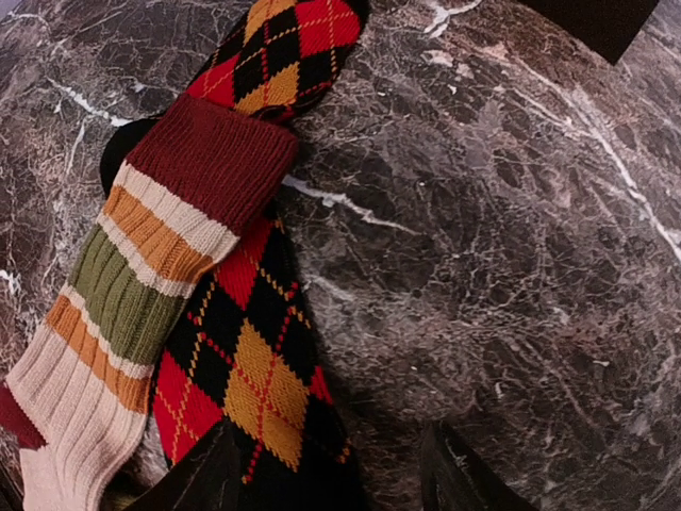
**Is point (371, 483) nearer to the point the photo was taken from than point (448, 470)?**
No.

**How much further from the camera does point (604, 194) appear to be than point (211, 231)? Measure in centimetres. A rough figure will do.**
2 cm.

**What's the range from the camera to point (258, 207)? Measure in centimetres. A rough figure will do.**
12 cm.

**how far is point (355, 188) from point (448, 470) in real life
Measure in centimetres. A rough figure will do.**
11 cm.

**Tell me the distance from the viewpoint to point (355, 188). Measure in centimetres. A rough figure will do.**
15 cm.

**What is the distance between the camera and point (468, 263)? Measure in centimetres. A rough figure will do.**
14 cm.

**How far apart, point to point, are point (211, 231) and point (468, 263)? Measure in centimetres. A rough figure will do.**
10 cm.

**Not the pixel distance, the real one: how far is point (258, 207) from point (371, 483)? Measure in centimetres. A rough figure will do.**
11 cm.

